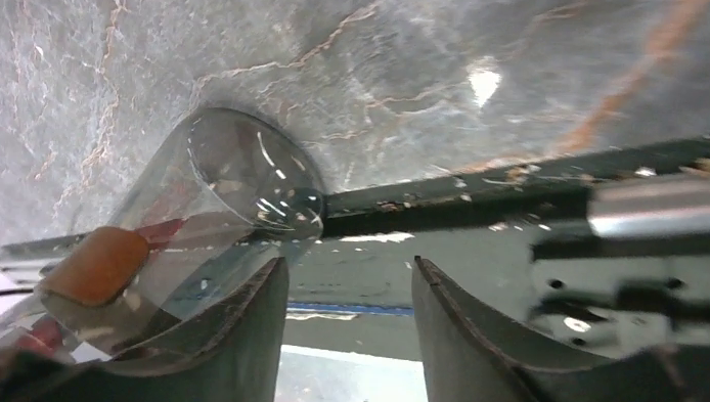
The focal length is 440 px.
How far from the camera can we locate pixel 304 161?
20.9 cm

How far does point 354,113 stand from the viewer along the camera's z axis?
7.04 inches

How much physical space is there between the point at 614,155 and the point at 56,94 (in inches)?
11.68

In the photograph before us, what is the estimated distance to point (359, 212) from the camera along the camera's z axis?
0.227m

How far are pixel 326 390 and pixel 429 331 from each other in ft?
1.112

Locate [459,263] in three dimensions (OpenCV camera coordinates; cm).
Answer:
(5.1, 3.0, 21.2)

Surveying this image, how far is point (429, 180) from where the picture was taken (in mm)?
191

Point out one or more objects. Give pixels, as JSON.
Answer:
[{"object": "clear glass cup", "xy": [215, 201]}]

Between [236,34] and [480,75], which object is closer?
[480,75]

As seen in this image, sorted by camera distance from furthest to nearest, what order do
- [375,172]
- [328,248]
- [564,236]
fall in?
[328,248] → [375,172] → [564,236]

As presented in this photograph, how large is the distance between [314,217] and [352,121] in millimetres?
68

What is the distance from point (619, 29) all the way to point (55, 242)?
535mm

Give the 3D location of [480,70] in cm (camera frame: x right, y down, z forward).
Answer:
(4.1, -4.3, 14.5)

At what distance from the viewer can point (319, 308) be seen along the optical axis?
0.984ft

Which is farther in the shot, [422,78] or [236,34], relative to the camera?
[236,34]

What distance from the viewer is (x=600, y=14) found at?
120 millimetres

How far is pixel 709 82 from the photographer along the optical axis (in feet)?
0.393

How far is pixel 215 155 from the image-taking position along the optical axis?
212mm
